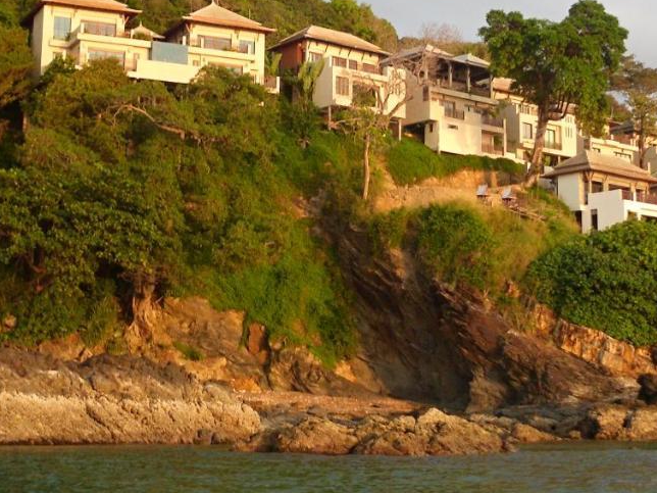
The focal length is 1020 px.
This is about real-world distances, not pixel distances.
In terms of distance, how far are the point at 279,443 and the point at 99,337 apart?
579 inches

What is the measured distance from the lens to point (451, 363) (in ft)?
150

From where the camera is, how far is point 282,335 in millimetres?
45674

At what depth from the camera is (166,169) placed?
4195 centimetres

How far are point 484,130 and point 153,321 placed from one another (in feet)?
78.8

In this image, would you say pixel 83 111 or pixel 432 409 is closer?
pixel 432 409

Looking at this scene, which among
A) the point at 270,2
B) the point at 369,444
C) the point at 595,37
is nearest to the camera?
the point at 369,444

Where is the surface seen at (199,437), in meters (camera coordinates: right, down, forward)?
(-4.15, 6.12, 32.72)

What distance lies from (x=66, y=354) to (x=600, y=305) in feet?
74.7

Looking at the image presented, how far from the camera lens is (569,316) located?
1741 inches

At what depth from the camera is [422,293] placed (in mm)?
45743

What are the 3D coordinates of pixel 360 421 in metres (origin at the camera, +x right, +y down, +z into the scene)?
(1.12, 6.11, 35.83)

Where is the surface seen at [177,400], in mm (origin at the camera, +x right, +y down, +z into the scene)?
(-5162, 5237, 34643)

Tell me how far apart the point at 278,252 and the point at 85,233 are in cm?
1083

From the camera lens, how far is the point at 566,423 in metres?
37.1

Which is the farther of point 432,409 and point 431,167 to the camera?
point 431,167

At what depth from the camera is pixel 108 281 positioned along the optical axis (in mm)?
41639

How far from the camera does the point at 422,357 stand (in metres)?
46.9

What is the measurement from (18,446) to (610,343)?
2543 centimetres

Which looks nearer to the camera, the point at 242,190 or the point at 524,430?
the point at 524,430

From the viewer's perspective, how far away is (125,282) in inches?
1694

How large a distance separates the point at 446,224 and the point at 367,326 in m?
6.24

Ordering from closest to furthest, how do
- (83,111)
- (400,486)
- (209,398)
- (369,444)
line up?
(400,486), (369,444), (209,398), (83,111)
